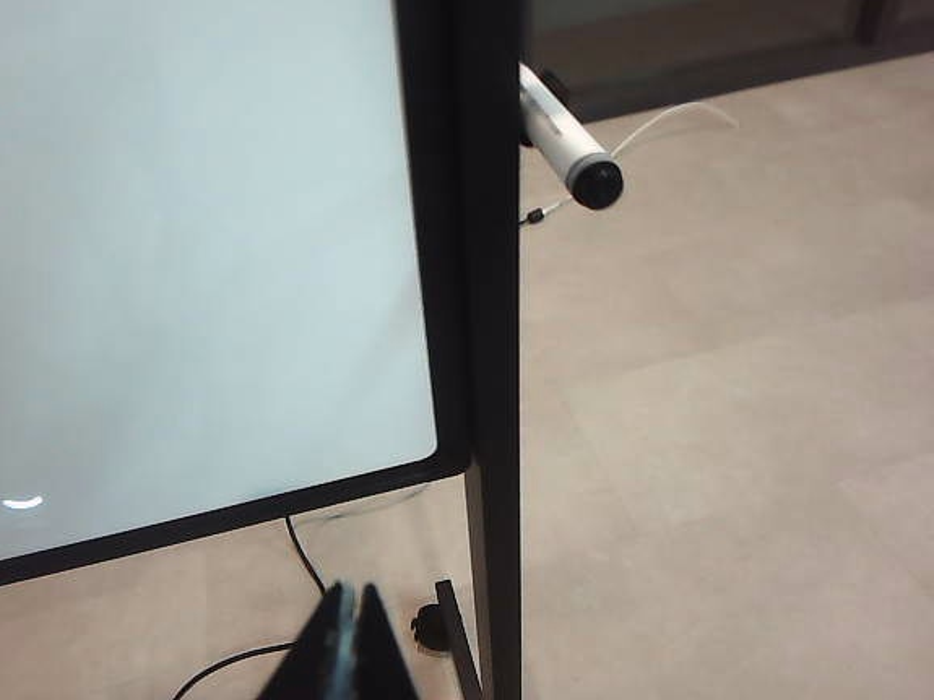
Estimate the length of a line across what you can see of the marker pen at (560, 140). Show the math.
Real size ≈ 1.6 cm
Edge pixels: (543, 157), (580, 122)
Size in pixels = sqrt((580 - 543)^2 + (157 - 122)^2) = 51 px
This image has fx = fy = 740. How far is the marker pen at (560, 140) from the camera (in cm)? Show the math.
Depth = focal length * real size / size in pixels = 740 * 1.6 / 51 = 23.2 cm
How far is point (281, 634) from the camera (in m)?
1.01
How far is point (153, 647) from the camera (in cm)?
101.9
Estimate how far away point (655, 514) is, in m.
1.11
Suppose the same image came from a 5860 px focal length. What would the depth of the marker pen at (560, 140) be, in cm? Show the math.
Depth = focal length * real size / size in pixels = 5860 * 1.6 / 51 = 183.8 cm
